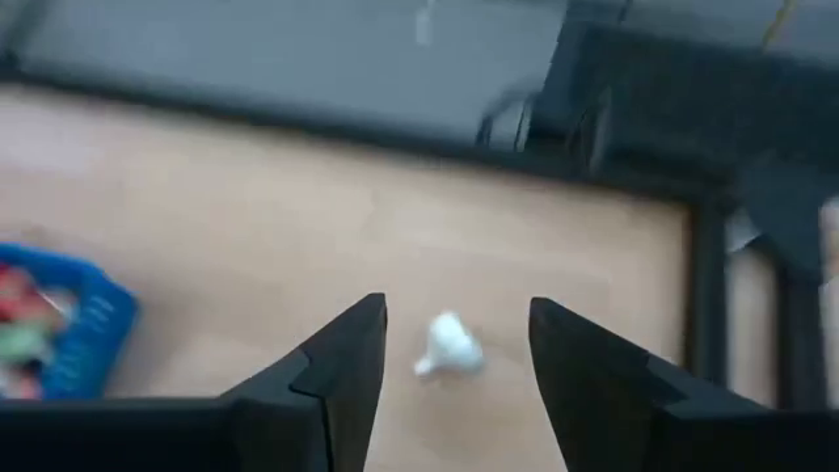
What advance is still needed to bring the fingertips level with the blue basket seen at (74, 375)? ~11.0 centimeters
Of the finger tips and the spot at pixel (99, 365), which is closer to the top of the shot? the finger tips
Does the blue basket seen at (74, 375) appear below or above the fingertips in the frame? below
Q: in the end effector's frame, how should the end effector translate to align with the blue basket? left: 21.8 centimeters; down: 10.9 centimeters
